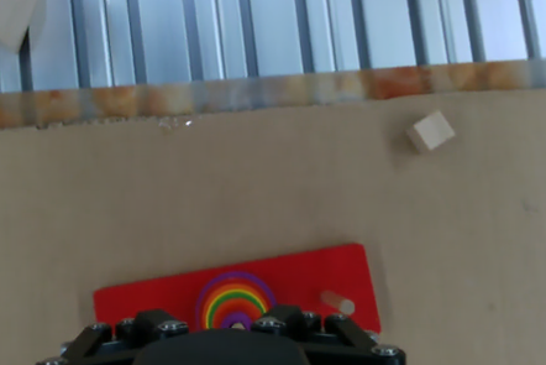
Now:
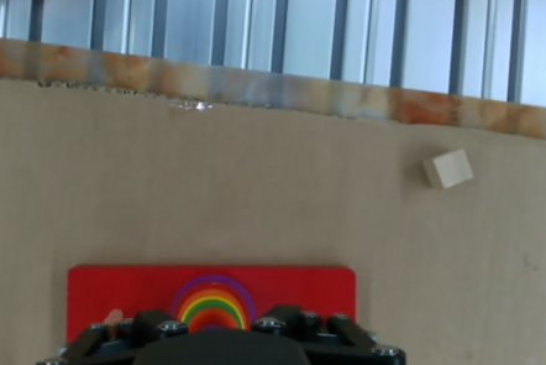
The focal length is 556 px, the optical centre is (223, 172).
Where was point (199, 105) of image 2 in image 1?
[188, 119]
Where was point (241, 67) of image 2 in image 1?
[220, 78]
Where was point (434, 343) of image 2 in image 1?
[455, 302]
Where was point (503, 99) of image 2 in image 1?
[469, 61]
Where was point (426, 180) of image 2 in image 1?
[413, 147]
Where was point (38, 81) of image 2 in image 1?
[36, 125]
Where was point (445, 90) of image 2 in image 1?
[413, 63]
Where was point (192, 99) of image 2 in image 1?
[180, 115]
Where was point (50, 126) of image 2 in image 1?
[53, 165]
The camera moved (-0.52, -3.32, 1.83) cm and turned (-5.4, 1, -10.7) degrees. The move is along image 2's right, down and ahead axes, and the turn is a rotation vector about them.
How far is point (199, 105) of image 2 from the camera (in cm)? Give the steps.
In image 1: (188, 119)
Lens distortion: small
Without the rotation = (188, 119) rotated by (5.4, -1, 10.7) degrees = (193, 59)
Disparity in y = 59 - 105 = -46 px
Pixels from centre = 59 - 172 = -113 px
Depth = (focal length · move down - pixels from centre · move ahead) / disparity = (556 · (-3.32) - (-113) · 1.83) / (-46) = (-1845.92 - (-206.79)) / (-46) = -1639.13 / (-46) = 35.6 cm
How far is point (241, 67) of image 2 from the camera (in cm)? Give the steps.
In image 1: (220, 78)
Lens distortion: small
Without the rotation = (220, 78) rotated by (5.4, -1, 10.7) degrees = (233, 24)
Disparity in y = 24 - 67 = -43 px
Pixels from centre = 24 - 172 = -148 px
Depth = (focal length · move down - pixels from centre · move ahead) / disparity = (556 · (-3.32) - (-148) · 1.83) / (-43) = (-1845.92 - (-270.84)) / (-43) = -1575.08 / (-43) = 36.6 cm
